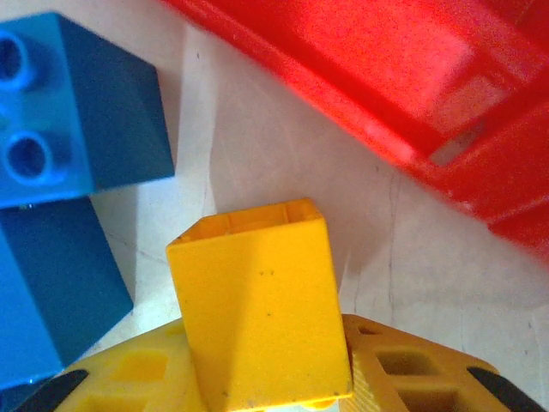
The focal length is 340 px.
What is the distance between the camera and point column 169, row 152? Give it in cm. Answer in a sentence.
Seen from the camera, point column 169, row 152 lies at a depth of 9.6cm.

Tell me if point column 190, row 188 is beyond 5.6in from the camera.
no

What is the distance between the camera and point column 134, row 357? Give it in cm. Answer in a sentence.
The range from the camera to point column 134, row 357 is 6.8cm.

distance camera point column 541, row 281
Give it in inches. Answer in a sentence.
Along the camera's viewing axis, point column 541, row 281 is 3.6in out.

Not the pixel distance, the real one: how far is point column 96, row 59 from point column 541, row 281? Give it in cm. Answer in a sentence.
The distance of point column 96, row 59 from point column 541, row 281 is about 12.3cm.

